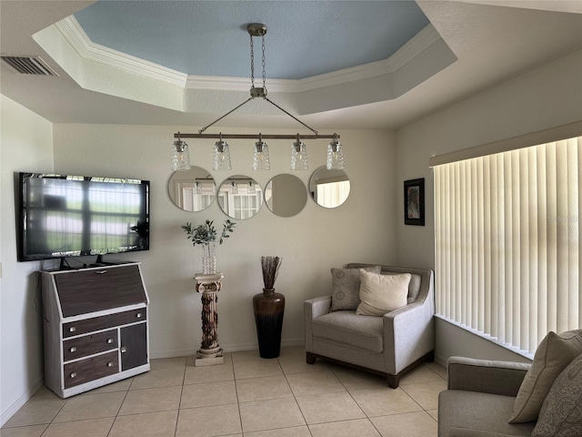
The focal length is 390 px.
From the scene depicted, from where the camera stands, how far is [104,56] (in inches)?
116

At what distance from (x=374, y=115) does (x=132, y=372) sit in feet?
10.9

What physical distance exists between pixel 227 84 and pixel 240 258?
70.8 inches

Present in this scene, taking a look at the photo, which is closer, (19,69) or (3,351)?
(19,69)

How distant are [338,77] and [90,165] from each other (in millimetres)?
2577

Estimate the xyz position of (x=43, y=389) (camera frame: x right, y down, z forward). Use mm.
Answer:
(-2134, 1468, 3361)

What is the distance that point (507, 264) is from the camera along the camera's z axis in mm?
2908

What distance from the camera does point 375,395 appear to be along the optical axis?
318 centimetres

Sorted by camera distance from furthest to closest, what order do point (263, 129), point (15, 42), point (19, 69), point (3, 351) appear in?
1. point (263, 129)
2. point (3, 351)
3. point (19, 69)
4. point (15, 42)

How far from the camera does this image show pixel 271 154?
4.30 m

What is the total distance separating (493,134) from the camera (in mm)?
2990

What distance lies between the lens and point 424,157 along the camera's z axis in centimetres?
399

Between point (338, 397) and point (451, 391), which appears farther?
point (338, 397)

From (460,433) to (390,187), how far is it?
129 inches

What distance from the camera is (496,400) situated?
199 centimetres

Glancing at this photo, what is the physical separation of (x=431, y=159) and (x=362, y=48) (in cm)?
132

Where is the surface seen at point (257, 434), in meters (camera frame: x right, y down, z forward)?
(-0.22, 1.46, 2.63)

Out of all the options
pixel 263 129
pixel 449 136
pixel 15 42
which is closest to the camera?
pixel 15 42

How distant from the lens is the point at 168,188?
410 cm

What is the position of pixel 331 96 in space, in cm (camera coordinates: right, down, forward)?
(37, -112, 359)

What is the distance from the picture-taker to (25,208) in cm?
312

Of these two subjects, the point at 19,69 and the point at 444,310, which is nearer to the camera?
the point at 19,69

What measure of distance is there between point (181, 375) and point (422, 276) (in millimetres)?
2515
